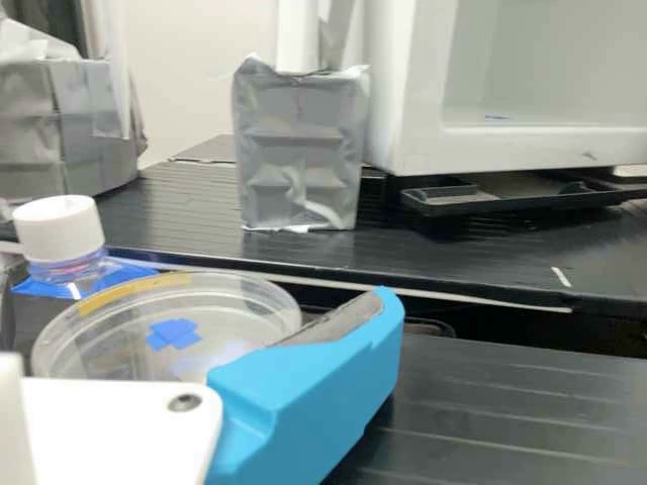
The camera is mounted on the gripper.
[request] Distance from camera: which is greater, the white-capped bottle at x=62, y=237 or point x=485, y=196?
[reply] The more distant is point x=485, y=196.
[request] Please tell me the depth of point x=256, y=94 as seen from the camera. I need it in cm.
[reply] Looks like 30.4cm.
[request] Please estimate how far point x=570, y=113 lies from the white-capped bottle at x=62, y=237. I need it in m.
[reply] The distance is about 0.540m.
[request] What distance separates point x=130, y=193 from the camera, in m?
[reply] About 0.424m from the camera.
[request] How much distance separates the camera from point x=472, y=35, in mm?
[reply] Point x=472, y=35 sits about 634mm away.
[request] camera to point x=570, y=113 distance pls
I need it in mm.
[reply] Somewhere near 528mm.
